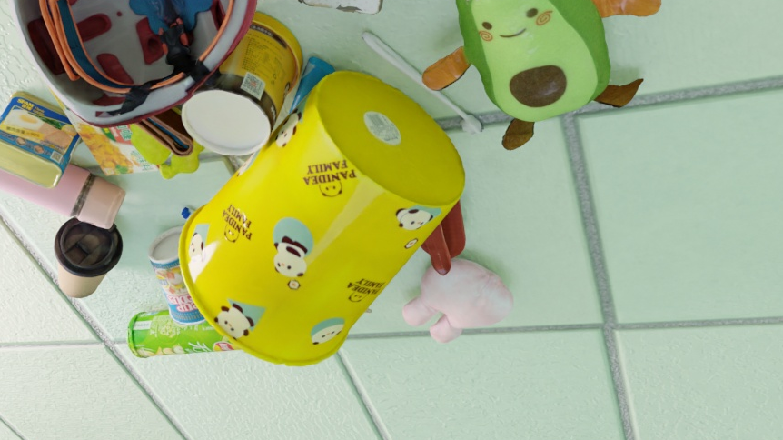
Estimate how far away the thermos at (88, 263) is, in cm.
117.9
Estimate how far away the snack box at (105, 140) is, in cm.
101.0
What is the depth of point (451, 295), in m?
1.077
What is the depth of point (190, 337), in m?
1.226
